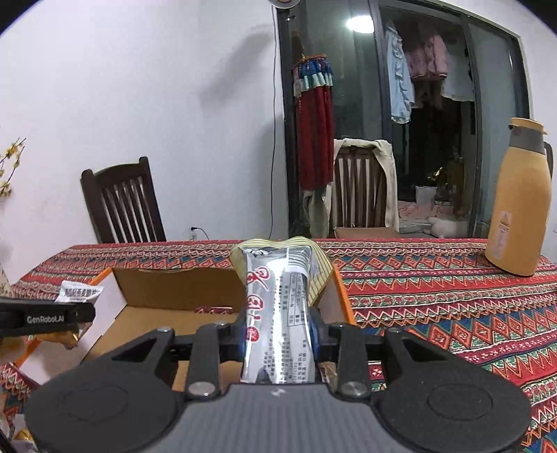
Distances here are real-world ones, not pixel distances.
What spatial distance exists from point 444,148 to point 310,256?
3.85m

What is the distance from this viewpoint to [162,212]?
124.8 centimetres

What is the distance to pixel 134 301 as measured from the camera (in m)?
0.35

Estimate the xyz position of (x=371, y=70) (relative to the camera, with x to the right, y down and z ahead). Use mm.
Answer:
(685, -1347, 1494)

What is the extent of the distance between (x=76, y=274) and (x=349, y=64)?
2.05 meters

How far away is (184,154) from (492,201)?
8.264 feet

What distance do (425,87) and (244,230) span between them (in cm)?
260.7

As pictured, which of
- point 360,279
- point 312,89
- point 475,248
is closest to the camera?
point 360,279

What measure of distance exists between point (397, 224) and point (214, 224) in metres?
1.29

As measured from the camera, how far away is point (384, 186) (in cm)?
140.5

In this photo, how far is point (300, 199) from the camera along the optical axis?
5.009 feet

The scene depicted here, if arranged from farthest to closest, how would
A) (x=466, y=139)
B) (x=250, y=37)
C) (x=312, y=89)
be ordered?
1. (x=466, y=139)
2. (x=250, y=37)
3. (x=312, y=89)

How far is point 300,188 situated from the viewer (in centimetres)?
147.2

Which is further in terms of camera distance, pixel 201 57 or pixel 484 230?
pixel 484 230

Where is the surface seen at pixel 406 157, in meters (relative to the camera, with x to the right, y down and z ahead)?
(1.620, -1.204, 2.876)

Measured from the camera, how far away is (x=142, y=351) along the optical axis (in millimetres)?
75

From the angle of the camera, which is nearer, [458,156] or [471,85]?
[471,85]

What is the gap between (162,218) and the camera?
1.25 meters

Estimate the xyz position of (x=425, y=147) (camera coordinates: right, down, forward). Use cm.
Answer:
(197.9, -141.1, 289.9)

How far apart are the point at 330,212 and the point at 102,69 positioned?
53.95 inches

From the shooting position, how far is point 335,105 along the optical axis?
1658mm

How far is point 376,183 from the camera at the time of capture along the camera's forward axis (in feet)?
4.63

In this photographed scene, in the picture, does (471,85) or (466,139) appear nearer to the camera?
(471,85)
